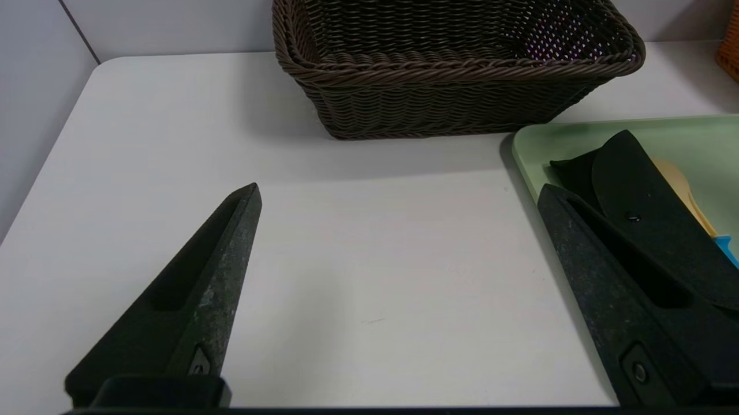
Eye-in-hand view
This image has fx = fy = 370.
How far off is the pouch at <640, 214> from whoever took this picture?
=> ~28 centimeters
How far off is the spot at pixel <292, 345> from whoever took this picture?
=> ~25 centimeters
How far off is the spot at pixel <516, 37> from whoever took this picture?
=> ~43 centimeters
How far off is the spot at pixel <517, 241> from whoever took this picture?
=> ~30 centimeters
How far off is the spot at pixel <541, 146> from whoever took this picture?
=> ~36 centimeters
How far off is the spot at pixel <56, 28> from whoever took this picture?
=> ~37 centimeters
